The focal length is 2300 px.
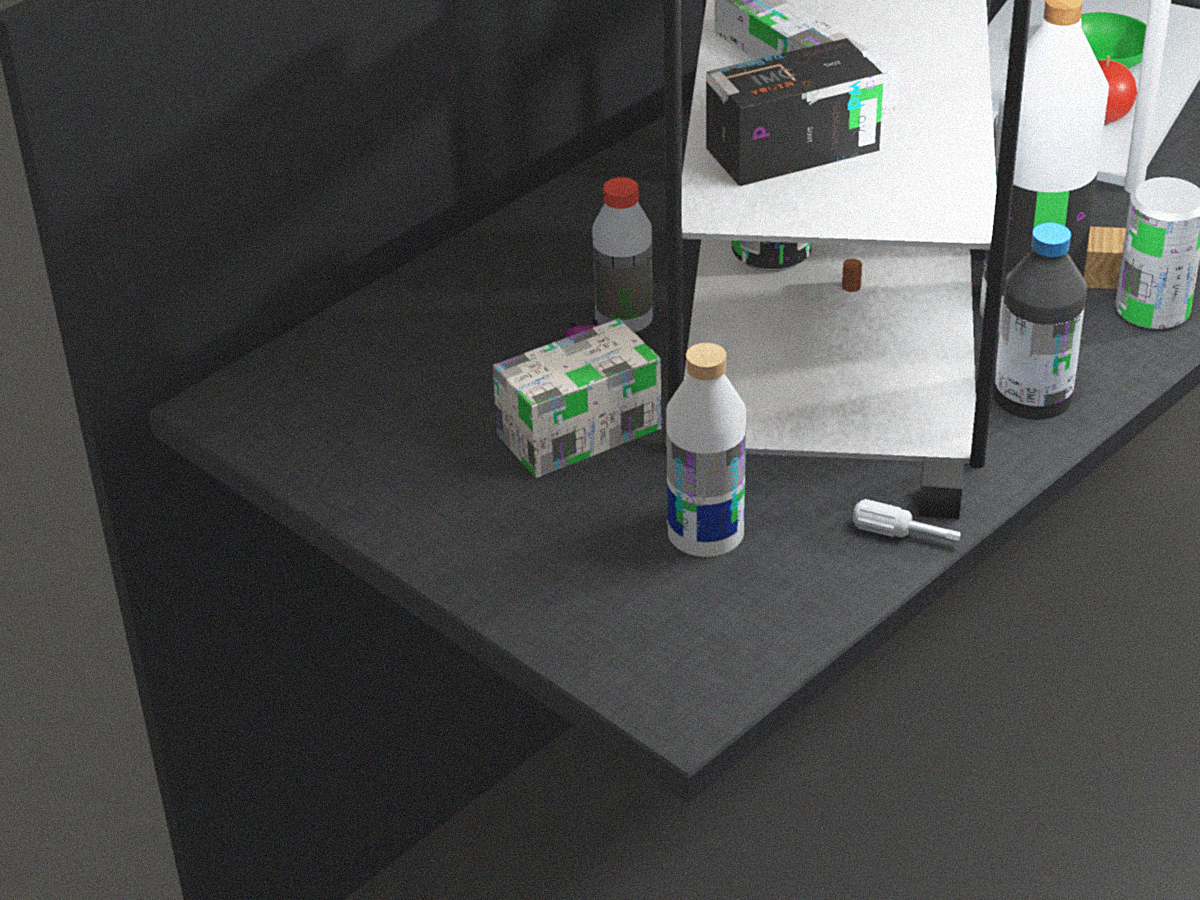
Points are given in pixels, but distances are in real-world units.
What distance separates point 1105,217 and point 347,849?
1131mm

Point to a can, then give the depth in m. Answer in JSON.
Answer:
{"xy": [1160, 254], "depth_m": 1.983}

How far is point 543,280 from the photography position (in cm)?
212.2

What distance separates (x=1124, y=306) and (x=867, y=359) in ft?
0.78

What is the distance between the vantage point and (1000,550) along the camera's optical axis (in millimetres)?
3131

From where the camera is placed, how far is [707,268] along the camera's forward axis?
83.44 inches

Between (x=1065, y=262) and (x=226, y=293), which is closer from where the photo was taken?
(x=1065, y=262)

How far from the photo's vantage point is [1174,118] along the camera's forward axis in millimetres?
2304

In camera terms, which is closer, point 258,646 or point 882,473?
point 882,473

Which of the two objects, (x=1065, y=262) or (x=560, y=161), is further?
(x=560, y=161)

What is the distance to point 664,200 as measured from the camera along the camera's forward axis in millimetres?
2220

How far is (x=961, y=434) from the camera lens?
192.2cm

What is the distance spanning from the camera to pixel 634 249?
6.562 feet

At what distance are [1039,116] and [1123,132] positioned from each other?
0.42 metres

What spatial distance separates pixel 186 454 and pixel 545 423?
0.33 metres

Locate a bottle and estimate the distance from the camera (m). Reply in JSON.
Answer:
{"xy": [1040, 329], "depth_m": 1.884}

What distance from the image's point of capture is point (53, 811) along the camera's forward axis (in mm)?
2810

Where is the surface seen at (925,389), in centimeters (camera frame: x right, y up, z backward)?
(27.9, 5.2, -197.0)

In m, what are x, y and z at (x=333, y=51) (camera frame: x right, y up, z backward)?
(-0.241, 0.361, -2.083)
